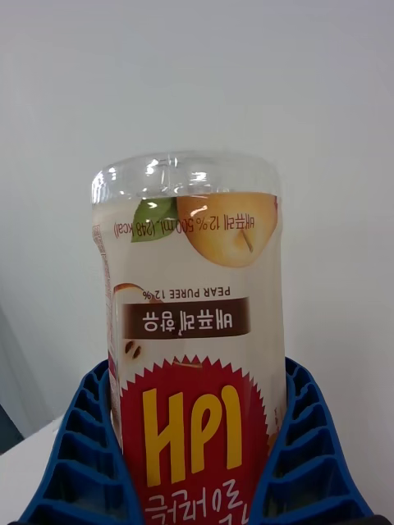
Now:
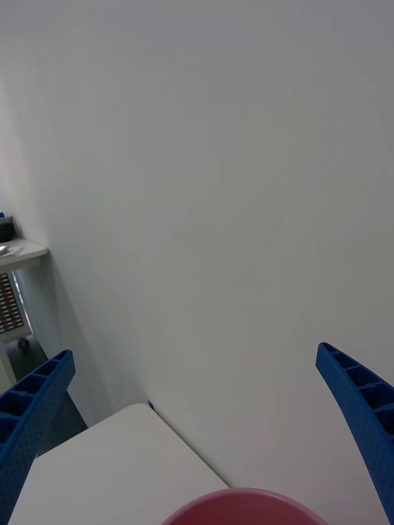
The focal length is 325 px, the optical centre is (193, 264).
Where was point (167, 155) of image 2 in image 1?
[115, 135]
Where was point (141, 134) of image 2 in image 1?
[85, 112]
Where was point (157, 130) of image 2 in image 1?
[103, 108]
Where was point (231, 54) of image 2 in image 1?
[186, 19]
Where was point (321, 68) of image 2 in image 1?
[284, 34]
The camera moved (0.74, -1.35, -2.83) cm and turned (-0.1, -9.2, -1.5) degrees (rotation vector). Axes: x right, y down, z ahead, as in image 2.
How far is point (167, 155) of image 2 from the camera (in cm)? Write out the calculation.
In image 1: (115, 135)
Lens distortion: small
Without the rotation = (115, 135) rotated by (0.1, 9.2, 1.5) degrees = (172, 136)
Shift in y = 136 - 155 = -19 px
Pixels from centre = 136 - 264 = -128 px
Depth = (focal length * move down - pixels from centre * move ahead) / shift = (325 * (-1.35) - (-128) * (-2.83)) / (-19) = (-438.75 - 362.24) / (-19) = -800.99 / (-19) = 42.2 cm
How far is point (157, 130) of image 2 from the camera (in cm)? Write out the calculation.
In image 1: (103, 108)
Lens distortion: small
Without the rotation = (103, 108) rotated by (0.1, 9.2, 1.5) degrees = (161, 110)
Shift in y = 110 - 130 = -20 px
Pixels from centre = 110 - 264 = -154 px
Depth = (focal length * move down - pixels from centre * move ahead) / shift = (325 * (-1.35) - (-154) * (-2.83)) / (-20) = (-438.75 - 435.82) / (-20) = -874.57 / (-20) = 43.7 cm
